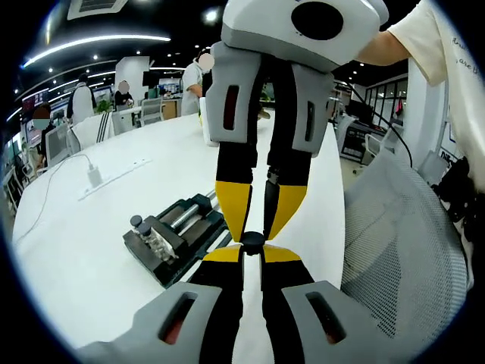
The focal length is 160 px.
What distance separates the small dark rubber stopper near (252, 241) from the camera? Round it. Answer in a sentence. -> In camera coordinates, the small dark rubber stopper near (252, 241) has a depth of 11cm.
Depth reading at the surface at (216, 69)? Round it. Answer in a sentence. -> Seen from the camera, the surface at (216, 69) lies at a depth of 8cm.
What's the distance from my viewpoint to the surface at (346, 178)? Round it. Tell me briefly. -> The surface at (346, 178) sits 191cm from the camera.
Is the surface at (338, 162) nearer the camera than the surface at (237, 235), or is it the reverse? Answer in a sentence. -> For the surface at (338, 162) versus the surface at (237, 235), closer to the camera is the surface at (237, 235).
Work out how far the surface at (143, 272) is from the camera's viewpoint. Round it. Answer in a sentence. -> Seen from the camera, the surface at (143, 272) lies at a depth of 16cm.
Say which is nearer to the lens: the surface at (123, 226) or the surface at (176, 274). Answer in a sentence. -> Weighing the surface at (123, 226) against the surface at (176, 274) for camera distance, the nearer is the surface at (176, 274).
